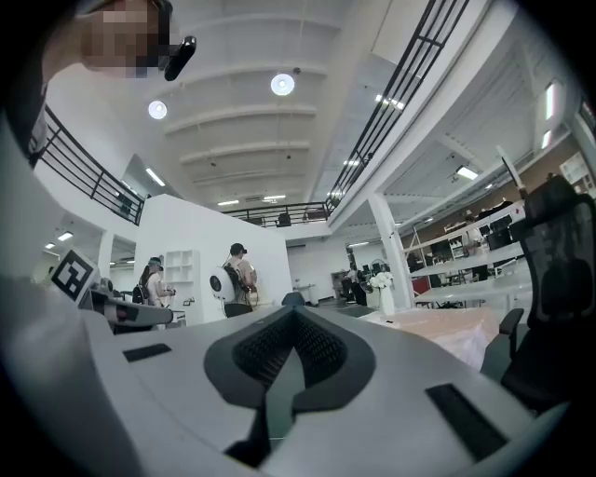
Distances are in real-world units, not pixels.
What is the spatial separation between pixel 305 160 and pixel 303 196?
2.416 metres

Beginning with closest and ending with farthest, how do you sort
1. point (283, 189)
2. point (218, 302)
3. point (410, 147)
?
1. point (410, 147)
2. point (218, 302)
3. point (283, 189)

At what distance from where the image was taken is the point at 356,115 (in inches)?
164.10

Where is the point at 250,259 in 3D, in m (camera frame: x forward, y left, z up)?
(2.840, 0.976, -0.482)

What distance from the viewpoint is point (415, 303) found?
1.881 m

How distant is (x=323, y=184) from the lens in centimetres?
841.1

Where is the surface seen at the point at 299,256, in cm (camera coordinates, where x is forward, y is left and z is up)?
(573.3, -11.8, -83.3)

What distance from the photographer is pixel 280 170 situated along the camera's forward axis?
22.513 ft

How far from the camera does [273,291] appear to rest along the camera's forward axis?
2.654 m

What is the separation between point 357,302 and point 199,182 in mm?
8953

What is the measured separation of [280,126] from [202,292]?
609.7cm

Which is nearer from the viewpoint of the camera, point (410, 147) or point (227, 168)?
point (410, 147)

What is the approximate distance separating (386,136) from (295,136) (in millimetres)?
4315

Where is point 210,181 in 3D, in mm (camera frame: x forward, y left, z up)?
(6434, 4499, 2912)

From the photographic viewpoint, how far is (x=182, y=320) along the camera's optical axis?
2.106m

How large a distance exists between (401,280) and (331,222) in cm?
301.4

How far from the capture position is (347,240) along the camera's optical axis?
20.495ft

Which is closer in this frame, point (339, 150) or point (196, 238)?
point (196, 238)

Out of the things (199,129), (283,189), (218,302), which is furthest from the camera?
(283,189)

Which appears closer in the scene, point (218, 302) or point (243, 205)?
point (218, 302)

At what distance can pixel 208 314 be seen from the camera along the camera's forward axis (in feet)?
8.103

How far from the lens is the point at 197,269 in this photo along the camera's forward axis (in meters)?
2.724

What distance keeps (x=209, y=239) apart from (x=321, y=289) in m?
4.405
